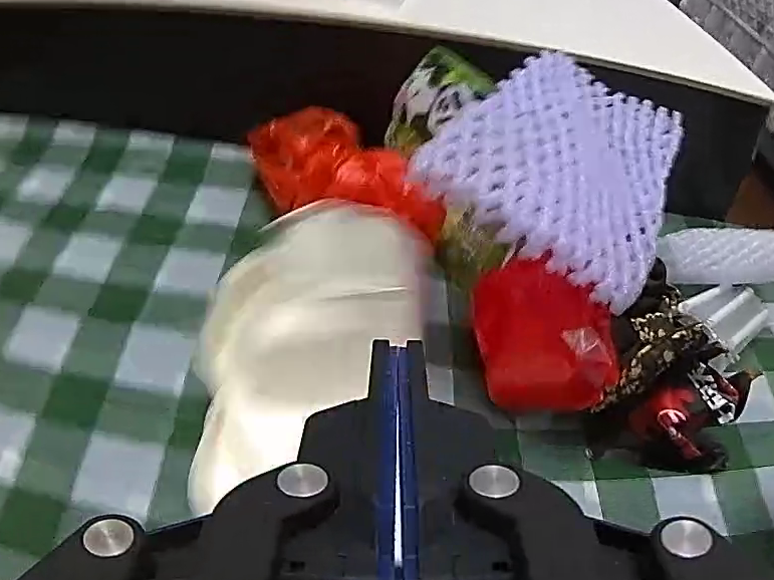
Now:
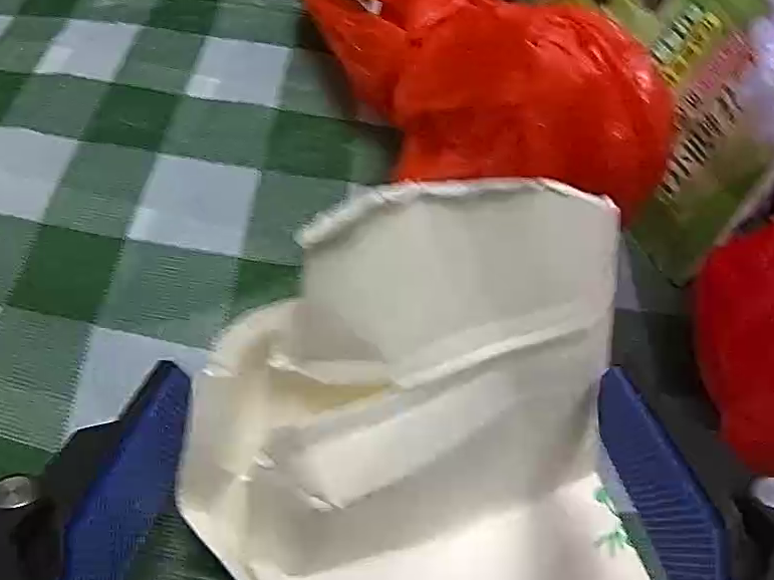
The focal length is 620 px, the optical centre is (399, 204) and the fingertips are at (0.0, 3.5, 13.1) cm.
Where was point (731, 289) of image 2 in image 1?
[482, 301]
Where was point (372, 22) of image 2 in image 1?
[287, 173]
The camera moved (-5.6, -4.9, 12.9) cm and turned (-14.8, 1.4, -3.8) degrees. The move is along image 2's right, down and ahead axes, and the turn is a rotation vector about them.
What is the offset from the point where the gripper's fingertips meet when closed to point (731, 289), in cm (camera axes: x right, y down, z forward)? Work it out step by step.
Same point in image 1: (482, 301)
Lens distortion: too large to triangulate
Depth by eye ≈ 14.5 cm
Right of the camera ≈ 8.7 cm
Down from the camera ≈ 2.2 cm
Offset = (right, down, depth) - fingertips = (8.7, 2.2, 14.5) - (0.0, 3.5, 13.1) = (8.7, -1.3, 1.4) cm
Between the fingers? no
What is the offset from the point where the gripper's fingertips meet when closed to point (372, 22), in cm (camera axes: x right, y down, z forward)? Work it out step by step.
Same point in image 1: (287, 173)
Lens distortion: small
Without the rotation = (287, 173) rotated by (14.8, -1.4, 3.8) degrees = (273, -2)
Disparity in x = 273 - 372 = -99 px
Pixels from centre = 273 - 399 = -126 px
Depth = (focal length * move right - pixels from centre * move ahead) / disparity = (620 * (-5.6) - (-126) * 12.9) / (-99) = (-3472 - (-1625.4)) / (-99) = -1846.6 / (-99) = 18.7 cm
Right of the camera = (x - centre x) * depth / focal length = (372 - 399) * 18.7 / 620 = -0.8 cm
Down from the camera = (y - centre y) * depth / focal length = (22 - 204) * 18.7 / 620 = -5.5 cm
Offset = (right, down, depth) - fingertips = (-0.8, -5.5, 18.7) - (0.0, 3.5, 13.1) = (-0.8, -9.0, 5.6) cm
Between the fingers? no
